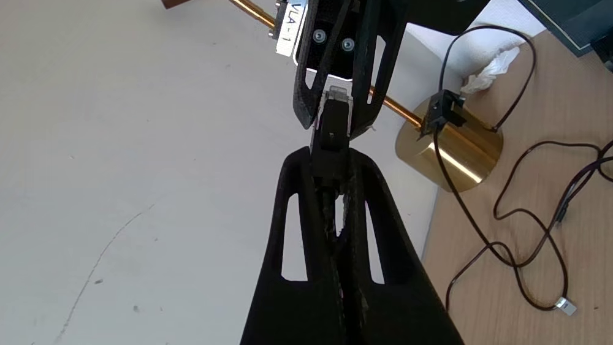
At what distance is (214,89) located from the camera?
53.8cm

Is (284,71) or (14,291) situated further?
(284,71)

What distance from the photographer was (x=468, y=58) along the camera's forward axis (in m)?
0.729

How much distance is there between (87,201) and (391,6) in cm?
38.7

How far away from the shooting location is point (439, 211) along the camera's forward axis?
0.617 metres

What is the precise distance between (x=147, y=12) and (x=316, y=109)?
495 mm

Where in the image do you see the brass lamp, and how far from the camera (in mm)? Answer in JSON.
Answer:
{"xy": [449, 151], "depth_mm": 552}

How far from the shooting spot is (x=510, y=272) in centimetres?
45.4

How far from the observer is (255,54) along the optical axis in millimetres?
589

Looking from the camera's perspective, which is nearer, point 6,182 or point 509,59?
point 6,182

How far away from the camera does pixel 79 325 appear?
1.249 feet

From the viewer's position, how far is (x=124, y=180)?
44.7cm

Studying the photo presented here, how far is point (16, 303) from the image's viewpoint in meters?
0.365

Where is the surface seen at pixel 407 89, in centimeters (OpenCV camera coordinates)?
(17.6, -14.4, 69.8)

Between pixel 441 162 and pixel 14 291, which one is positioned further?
pixel 441 162

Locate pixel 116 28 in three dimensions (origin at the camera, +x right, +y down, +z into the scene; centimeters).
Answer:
(-24.7, -18.8, 51.0)

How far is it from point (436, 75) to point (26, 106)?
64.2cm

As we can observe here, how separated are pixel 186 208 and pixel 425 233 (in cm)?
35.8
